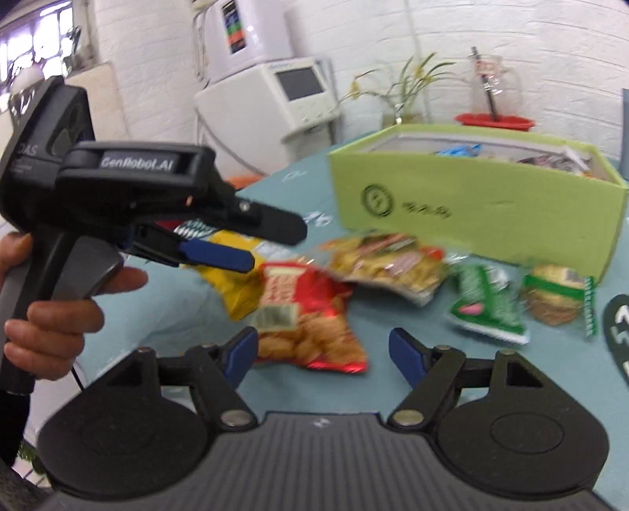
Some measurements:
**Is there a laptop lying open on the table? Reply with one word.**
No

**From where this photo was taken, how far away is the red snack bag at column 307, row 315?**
I'd estimate 18.7 centimetres.

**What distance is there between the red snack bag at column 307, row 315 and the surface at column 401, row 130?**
Around 31.7 centimetres.

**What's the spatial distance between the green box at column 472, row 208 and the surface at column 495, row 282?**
My estimate is 7.9 centimetres.

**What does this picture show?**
It shows packaged snacks and a green box on a blue-covered table, with a hand holding a black gripper on the left and another gripper's jaws in the foreground.

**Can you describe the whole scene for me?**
A table with a blue cover holds several colourful snack packets and a long green box, with a white brick wall behind it. A hand on the left holds a black handheld gripper, and the black jaws of another gripper reach in from the bottom. Near the wall there are also a plant, a glass jug and some white equipment.

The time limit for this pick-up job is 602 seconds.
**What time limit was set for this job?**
602 seconds

